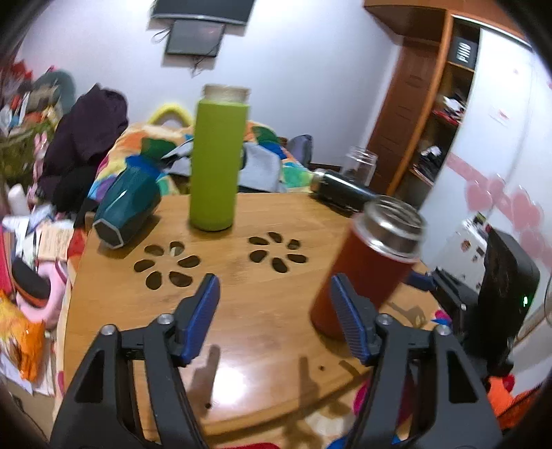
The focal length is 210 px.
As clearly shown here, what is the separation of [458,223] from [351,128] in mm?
1668

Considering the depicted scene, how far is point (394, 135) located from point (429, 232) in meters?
1.339

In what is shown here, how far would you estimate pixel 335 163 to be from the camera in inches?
96.72

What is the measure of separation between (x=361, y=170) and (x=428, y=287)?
0.989ft

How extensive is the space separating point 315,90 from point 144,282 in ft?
6.955

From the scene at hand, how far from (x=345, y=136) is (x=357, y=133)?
0.186 meters

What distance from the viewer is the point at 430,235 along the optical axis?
1231mm

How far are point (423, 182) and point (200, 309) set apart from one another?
1.891 metres

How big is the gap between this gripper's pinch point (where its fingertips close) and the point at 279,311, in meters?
0.083

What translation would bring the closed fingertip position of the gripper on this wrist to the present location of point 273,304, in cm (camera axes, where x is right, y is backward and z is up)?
(-0.3, -7.0, -4.6)

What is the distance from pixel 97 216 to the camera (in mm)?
172

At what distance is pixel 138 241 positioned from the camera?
225 millimetres

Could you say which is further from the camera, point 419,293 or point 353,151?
point 353,151

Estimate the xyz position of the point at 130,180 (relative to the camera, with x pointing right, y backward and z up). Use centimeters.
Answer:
(-17.7, -21.0, 5.2)

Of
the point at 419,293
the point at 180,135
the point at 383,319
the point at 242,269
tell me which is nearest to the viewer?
the point at 383,319

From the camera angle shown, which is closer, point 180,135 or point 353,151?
point 353,151

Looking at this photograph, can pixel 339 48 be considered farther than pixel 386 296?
Yes

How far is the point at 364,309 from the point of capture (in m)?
0.082

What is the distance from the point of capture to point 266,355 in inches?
6.04

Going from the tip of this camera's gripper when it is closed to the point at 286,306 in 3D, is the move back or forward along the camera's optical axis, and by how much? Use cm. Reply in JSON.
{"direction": "forward", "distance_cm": 7.1}

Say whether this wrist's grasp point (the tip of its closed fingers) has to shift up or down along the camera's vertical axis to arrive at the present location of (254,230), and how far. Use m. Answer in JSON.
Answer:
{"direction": "up", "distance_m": 0.024}

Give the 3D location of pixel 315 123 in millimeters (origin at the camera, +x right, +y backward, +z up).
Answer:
(404, -1990, 1022)

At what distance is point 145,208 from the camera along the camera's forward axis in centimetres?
22.3

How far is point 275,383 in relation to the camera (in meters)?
0.133

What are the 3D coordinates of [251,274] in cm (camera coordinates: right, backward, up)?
(-2.7, -22.8, -5.7)

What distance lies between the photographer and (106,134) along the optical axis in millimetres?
572

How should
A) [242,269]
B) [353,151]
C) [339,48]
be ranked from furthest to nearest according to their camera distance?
[339,48] → [353,151] → [242,269]
